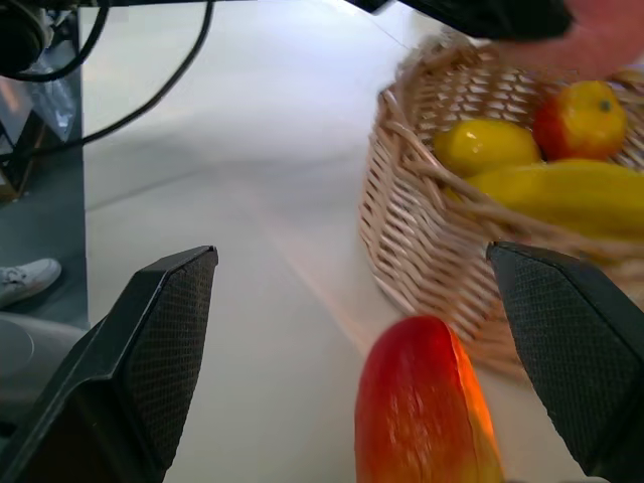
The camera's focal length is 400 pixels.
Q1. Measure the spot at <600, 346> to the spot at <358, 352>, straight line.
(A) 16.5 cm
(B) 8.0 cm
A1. A

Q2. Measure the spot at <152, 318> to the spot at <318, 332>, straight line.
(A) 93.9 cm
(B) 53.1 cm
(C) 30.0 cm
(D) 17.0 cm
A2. D

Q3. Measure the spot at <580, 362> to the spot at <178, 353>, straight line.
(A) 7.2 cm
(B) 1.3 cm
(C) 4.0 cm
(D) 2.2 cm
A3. A

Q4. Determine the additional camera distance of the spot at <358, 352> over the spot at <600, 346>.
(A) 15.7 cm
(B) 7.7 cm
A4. A

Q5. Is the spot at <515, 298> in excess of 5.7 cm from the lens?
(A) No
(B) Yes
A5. B

